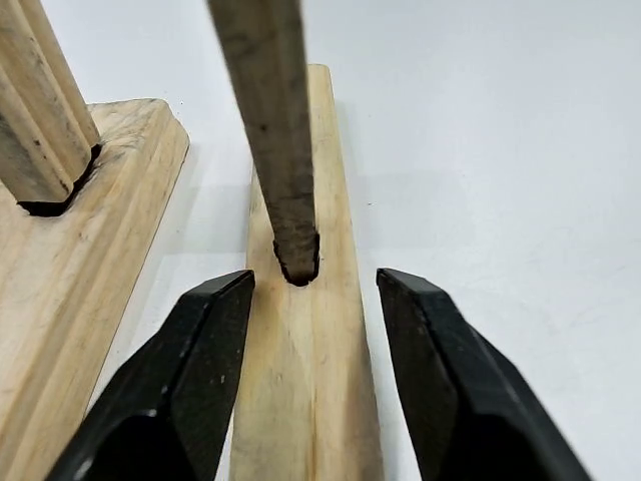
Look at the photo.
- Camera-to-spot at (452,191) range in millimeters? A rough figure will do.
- ~133 mm
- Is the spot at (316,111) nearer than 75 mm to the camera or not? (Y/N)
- N
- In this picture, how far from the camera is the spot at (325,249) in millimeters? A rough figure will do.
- ~102 mm
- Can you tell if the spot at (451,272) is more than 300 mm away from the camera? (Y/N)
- N
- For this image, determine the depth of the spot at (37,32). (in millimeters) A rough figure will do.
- ~88 mm
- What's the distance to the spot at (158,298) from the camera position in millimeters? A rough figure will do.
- ~122 mm
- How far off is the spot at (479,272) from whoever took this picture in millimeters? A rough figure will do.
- ~114 mm
